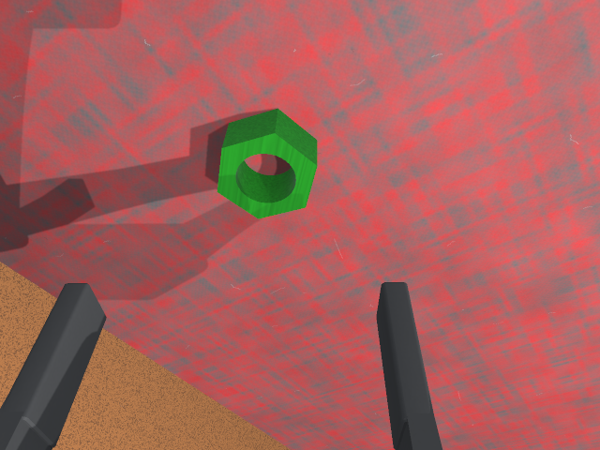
> I wonder if the nut seen at (261, 187) is further away from the camera than the spot at (327, 38). Answer yes or no.
Yes
> Along the viewing direction, how far away is the spot at (217, 397)? Tell me briefly.
Looking through the camera, the spot at (217, 397) is about 351 mm away.
> Looking at this photo, what's the depth of the spot at (311, 18)? Tell me briefly.
Seen from the camera, the spot at (311, 18) lies at a depth of 162 mm.
> Measured from the camera, is the spot at (133, 170) farther than the spot at (266, 43)? Answer yes or no.
Yes
